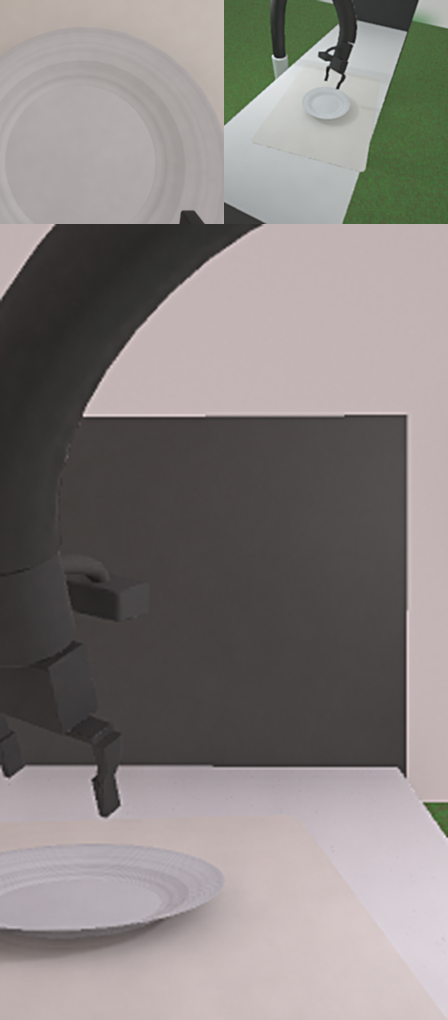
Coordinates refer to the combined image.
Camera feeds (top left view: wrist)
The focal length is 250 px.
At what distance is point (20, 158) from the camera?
216 mm

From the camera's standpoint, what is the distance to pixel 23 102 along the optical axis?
8.75 inches

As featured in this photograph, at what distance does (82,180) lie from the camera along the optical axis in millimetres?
214

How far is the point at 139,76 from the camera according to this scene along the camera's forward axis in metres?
0.221

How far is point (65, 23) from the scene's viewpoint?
0.794ft

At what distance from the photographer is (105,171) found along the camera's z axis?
0.216 metres

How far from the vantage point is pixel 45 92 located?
0.226m

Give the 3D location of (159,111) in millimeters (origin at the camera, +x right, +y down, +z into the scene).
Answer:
(38, -1, 219)

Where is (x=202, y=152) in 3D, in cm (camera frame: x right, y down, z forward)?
(6.7, 3.0, 20.7)

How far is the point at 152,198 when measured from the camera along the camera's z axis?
21.2cm

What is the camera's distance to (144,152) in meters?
0.219
